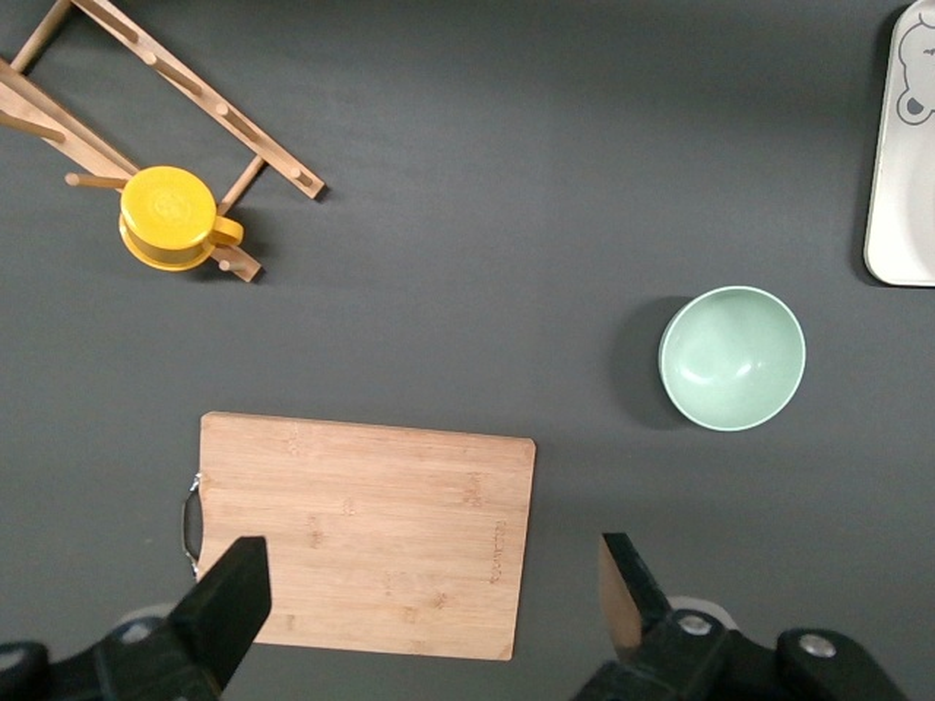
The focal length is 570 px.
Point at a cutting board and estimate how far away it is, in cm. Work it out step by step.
Pixel: (395, 526)
Opposite edges: (204, 524), (523, 550)
Size in pixels = sqrt((523 - 204)^2 + (550 - 524)^2) = 320 px
True size ≈ 32.5 cm
Distance from the camera = focal length * true size / size in pixels = 570 * 32.5 / 320 = 57.9 cm
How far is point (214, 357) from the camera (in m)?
0.561
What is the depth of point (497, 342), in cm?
56.6
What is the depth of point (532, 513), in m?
0.588
